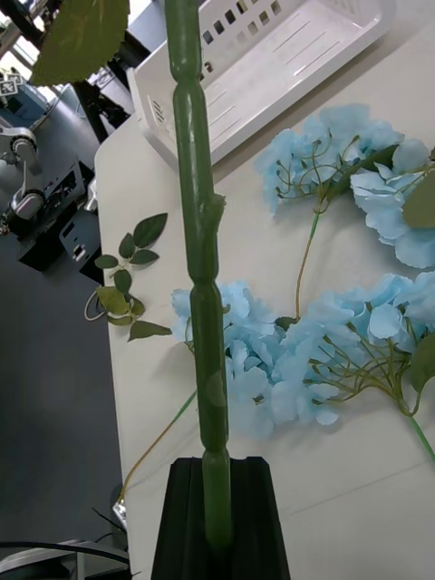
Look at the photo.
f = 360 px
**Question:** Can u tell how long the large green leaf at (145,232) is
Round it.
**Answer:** ~3 in

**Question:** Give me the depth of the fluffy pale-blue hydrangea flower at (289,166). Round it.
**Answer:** ~16 in

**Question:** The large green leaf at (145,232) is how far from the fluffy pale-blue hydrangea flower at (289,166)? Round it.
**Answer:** ~11 in

